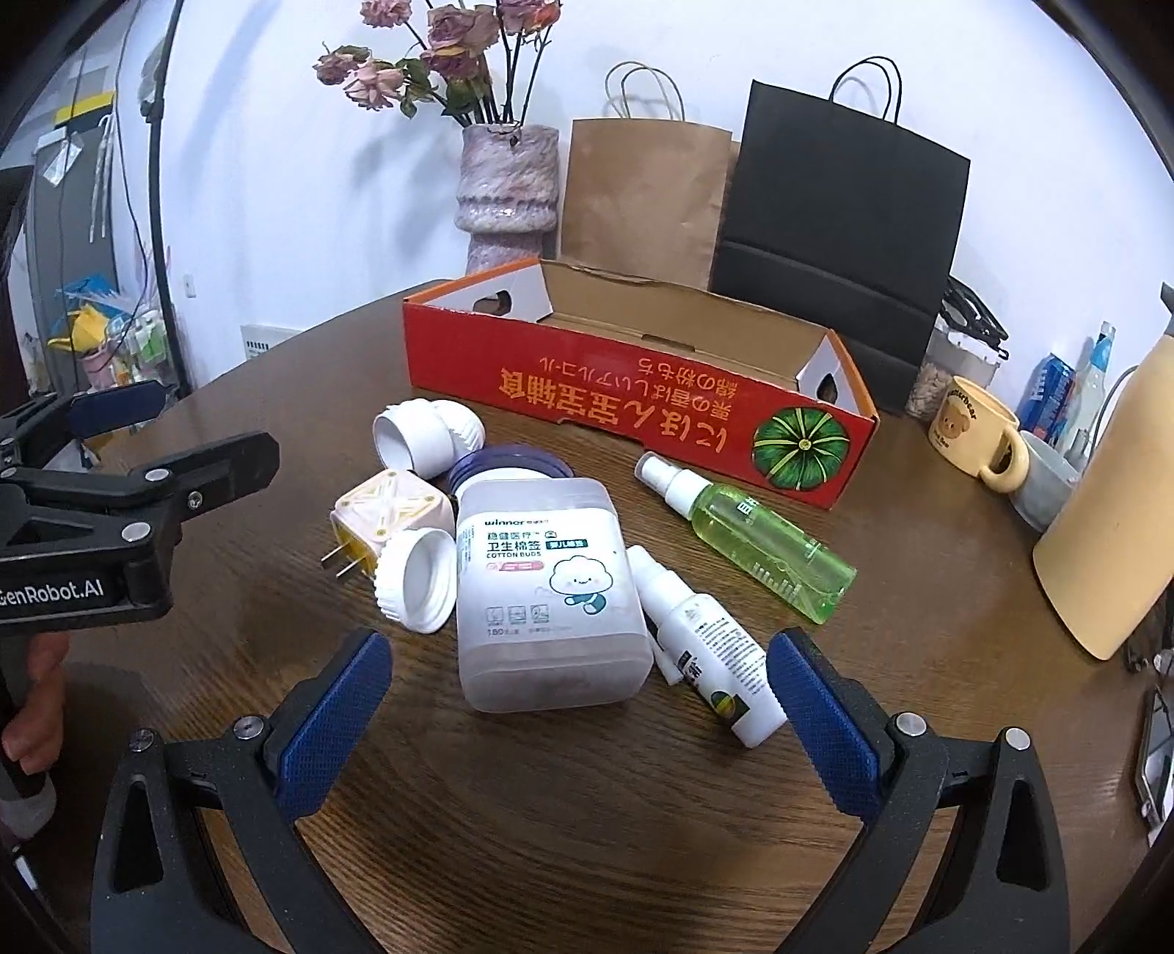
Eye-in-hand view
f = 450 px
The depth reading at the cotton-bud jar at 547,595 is 141 mm.
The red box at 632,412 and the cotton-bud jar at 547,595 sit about 163 mm from each other.
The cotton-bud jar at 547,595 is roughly 59 mm across.
